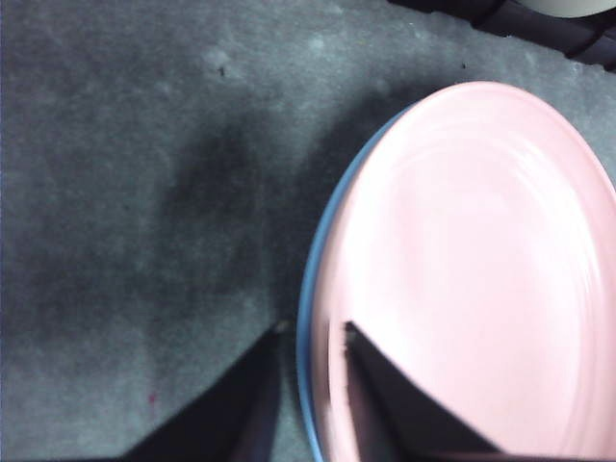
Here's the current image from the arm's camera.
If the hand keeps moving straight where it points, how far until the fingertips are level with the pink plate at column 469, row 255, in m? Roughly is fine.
0.07 meters
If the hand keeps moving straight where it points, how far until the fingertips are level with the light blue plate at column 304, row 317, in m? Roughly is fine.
0.01 meters
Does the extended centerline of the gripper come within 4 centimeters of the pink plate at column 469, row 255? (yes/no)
no
